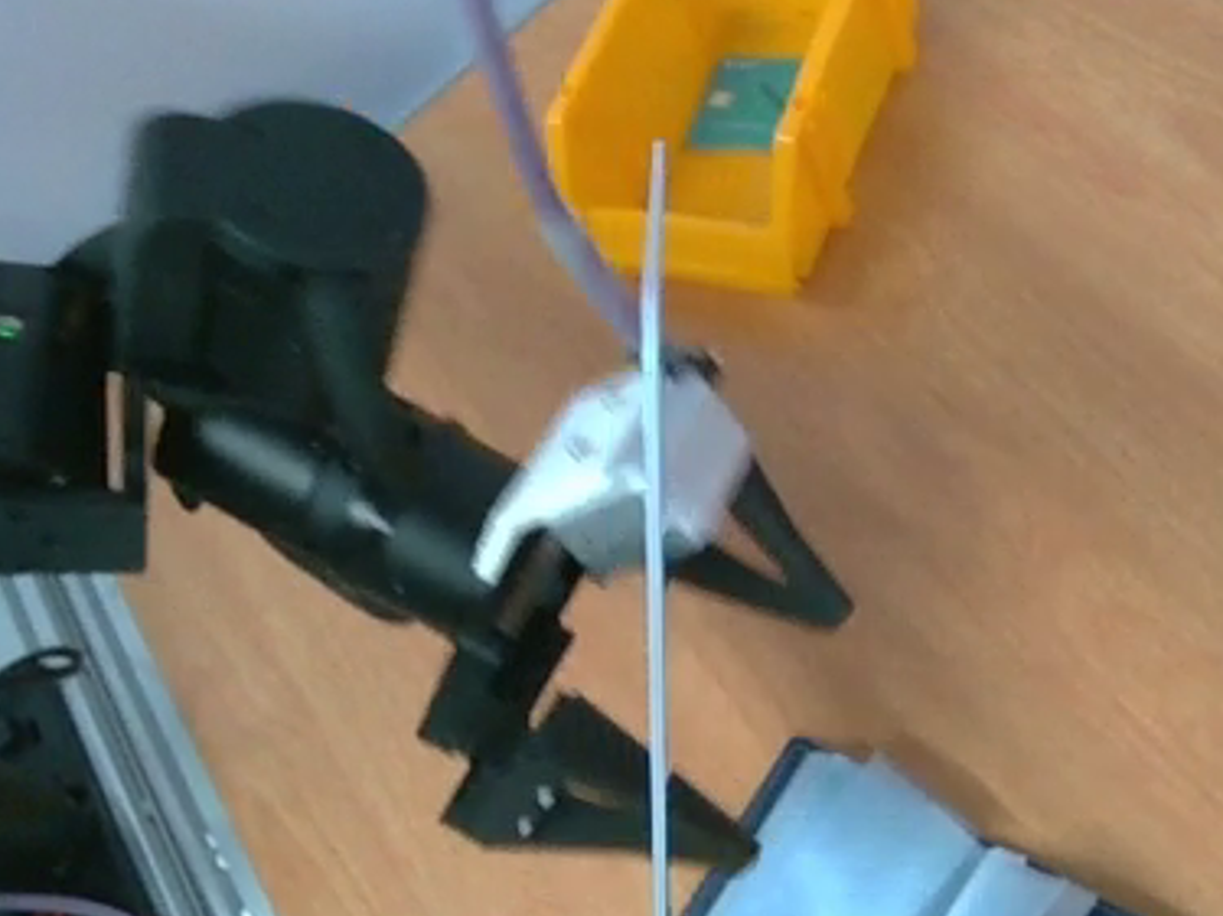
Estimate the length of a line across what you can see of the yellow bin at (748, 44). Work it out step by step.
Physical size ~ 12.9 cm
Opposite edges: (605, 9), (871, 117)
Apparent size = sqrt((871 - 605)**2 + (117 - 9)**2) = 287 px
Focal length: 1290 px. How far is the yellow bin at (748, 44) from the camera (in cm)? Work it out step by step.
Distance = focal length * physical size / apparent size = 1290 * 12.9 / 287 = 58.0 cm
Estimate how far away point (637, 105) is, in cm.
59.9
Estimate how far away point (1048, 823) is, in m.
0.45
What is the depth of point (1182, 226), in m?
0.52
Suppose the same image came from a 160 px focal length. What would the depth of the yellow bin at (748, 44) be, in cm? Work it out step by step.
Distance = focal length * physical size / apparent size = 160 * 12.9 / 287 = 7.2 cm
